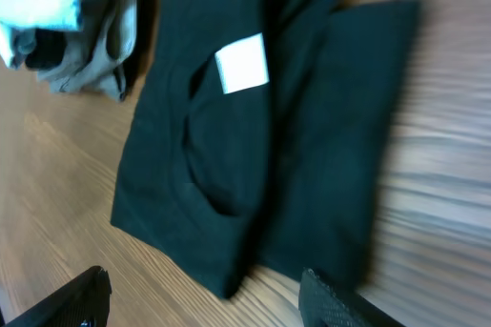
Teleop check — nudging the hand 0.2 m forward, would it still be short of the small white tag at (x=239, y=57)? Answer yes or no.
No.
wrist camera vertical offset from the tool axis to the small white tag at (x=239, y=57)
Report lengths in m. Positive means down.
-0.056
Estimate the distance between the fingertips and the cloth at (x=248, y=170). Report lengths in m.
0.097
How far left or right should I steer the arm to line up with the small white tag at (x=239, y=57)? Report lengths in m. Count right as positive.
0.021
